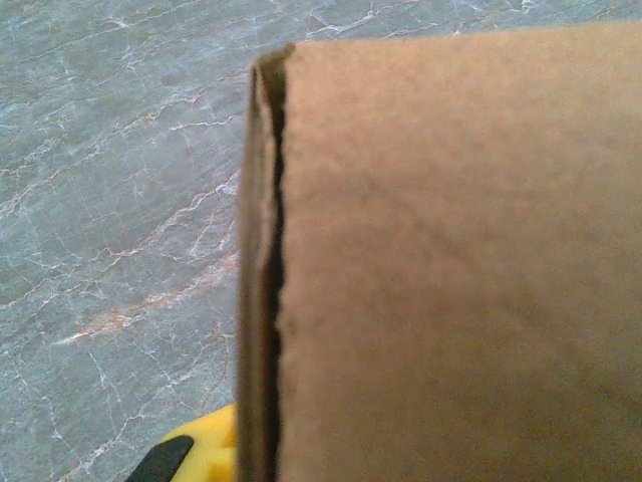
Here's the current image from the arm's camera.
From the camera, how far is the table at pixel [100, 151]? 21.5 cm.
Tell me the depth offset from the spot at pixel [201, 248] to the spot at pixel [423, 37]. 5.2 cm.
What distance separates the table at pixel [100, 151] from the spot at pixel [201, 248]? 8.9 cm.
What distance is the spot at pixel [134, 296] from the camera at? 17.5 cm.
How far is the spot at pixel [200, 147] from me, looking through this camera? 21.0 cm.
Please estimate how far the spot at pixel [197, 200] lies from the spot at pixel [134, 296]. 5.4 cm.
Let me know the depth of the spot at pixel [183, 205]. 19.5 cm.
